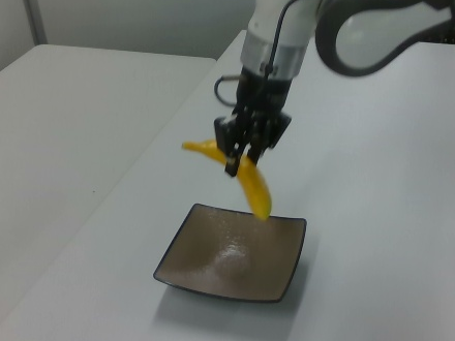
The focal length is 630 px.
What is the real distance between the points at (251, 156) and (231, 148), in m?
0.069
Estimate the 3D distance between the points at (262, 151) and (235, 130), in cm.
5.9
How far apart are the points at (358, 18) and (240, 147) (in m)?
0.285
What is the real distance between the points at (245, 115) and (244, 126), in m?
0.020
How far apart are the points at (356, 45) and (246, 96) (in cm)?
20.1
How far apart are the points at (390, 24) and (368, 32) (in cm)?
2.7
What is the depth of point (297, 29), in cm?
83.6
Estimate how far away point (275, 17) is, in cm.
82.5
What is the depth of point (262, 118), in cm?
94.5
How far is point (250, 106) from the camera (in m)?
0.904
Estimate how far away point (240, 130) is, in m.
0.938
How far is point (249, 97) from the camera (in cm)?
89.9
